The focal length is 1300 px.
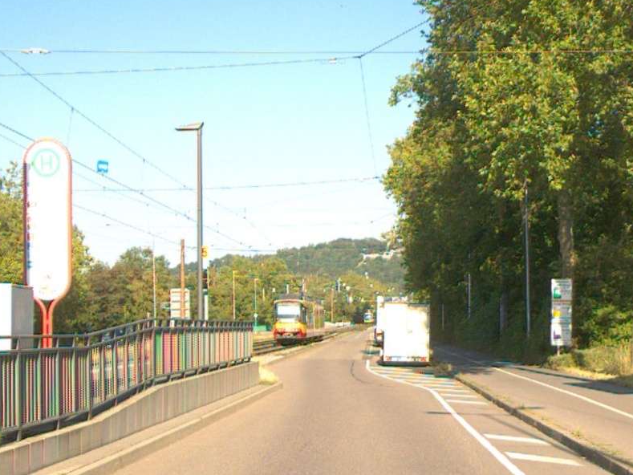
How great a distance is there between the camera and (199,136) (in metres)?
25.8

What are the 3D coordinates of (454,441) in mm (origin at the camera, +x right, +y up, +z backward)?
(1958, -2771, -18248)

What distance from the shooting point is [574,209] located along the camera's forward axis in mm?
49427

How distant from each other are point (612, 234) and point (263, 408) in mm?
30458

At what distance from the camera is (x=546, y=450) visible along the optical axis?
17.0m

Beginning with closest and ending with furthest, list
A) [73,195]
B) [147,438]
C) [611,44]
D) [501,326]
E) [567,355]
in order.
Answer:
1. [73,195]
2. [147,438]
3. [611,44]
4. [567,355]
5. [501,326]

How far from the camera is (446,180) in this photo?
6188 centimetres

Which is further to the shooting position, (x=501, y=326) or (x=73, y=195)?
(x=501, y=326)

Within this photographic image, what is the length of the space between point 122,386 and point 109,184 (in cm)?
2017

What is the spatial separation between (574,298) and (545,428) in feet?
87.3

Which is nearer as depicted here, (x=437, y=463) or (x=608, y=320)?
(x=437, y=463)

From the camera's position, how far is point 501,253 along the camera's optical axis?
63500 mm

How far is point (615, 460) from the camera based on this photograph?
14.9 m

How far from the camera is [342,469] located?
14.4 meters

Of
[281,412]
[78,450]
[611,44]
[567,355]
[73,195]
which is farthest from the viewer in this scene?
[567,355]

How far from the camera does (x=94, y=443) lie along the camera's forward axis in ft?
48.4

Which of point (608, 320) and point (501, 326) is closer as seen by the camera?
point (608, 320)

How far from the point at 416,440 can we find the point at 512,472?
4.30 meters

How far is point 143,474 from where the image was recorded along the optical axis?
13530mm

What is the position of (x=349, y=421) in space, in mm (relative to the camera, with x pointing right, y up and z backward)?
(549, -2968, -21754)

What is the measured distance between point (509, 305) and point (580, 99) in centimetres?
3096

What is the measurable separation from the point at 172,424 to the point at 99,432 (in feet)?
11.8

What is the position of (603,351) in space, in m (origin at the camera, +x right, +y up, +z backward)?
(9.87, -3.70, -43.90)
